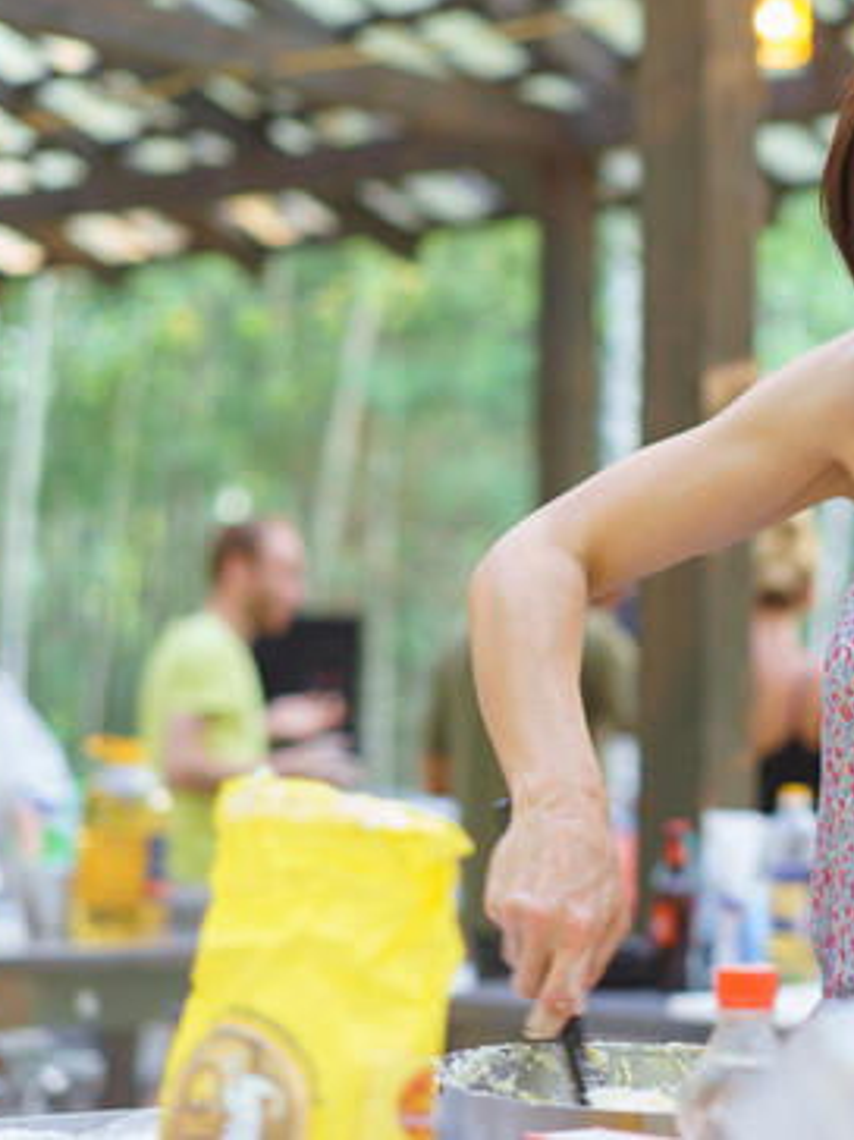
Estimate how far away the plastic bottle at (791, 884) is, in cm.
430.5
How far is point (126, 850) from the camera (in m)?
4.27
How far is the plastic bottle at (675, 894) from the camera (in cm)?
434.8
